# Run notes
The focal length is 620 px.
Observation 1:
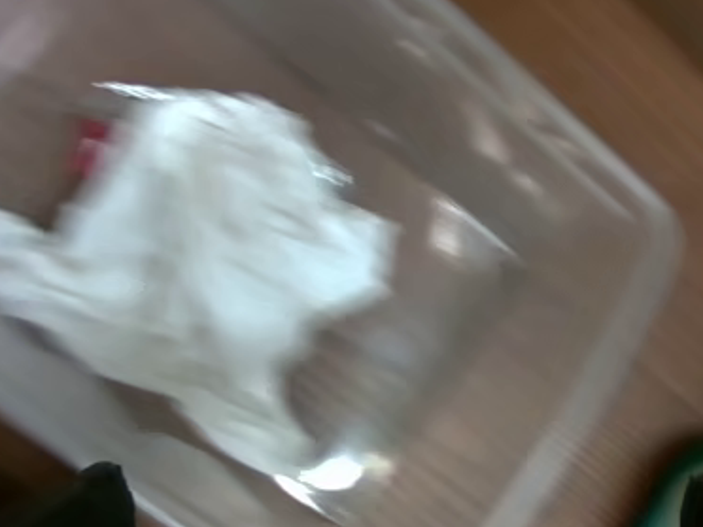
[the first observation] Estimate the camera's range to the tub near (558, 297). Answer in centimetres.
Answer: 31.1 cm
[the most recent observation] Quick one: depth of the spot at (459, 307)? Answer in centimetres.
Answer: 30.2 cm
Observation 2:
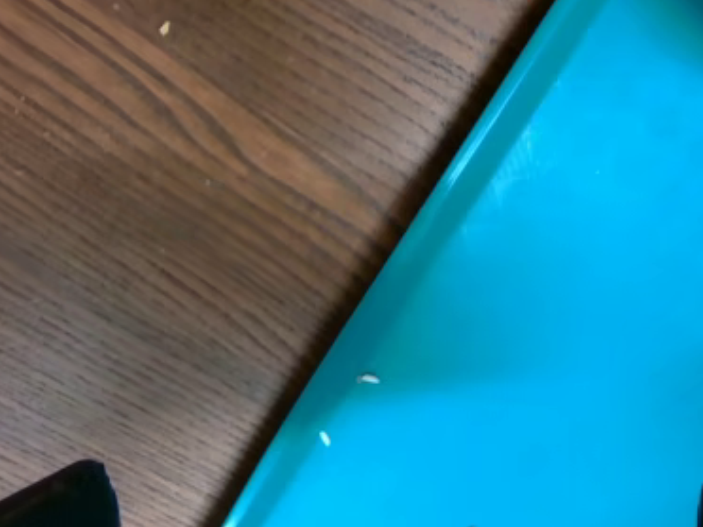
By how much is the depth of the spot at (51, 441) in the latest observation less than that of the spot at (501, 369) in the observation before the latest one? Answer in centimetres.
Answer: 9.4 cm
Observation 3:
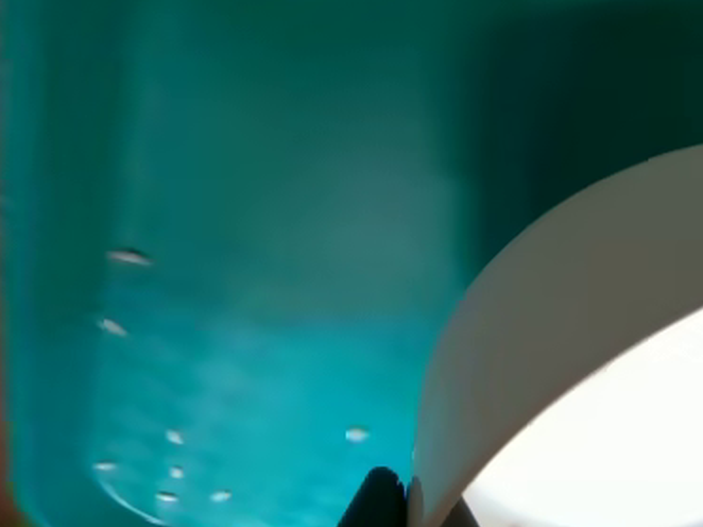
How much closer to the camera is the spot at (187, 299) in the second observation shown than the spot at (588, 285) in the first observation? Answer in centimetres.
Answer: 11.6 cm
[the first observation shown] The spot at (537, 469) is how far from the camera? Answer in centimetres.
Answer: 29.7 cm
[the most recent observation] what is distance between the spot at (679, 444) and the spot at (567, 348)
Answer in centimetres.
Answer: 7.1 cm
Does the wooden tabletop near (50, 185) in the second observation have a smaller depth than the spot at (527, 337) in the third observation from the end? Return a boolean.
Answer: True
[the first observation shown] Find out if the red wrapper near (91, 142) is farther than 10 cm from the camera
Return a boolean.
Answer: True
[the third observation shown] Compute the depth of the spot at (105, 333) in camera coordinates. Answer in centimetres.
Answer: 15.1 cm
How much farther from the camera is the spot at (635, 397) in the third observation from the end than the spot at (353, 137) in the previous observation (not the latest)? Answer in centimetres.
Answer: 12.4 cm
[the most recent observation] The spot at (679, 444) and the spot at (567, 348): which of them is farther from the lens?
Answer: The spot at (679, 444)
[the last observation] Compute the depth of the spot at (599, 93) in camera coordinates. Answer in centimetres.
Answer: 9.1 cm
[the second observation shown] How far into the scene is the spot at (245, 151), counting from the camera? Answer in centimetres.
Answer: 18.7 cm
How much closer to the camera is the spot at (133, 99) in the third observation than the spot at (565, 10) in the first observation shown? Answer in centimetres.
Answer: 23.6 cm
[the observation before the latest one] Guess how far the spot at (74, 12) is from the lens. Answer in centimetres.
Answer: 17.6 cm
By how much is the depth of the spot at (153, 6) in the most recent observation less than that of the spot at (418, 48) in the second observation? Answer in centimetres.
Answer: 8.8 cm
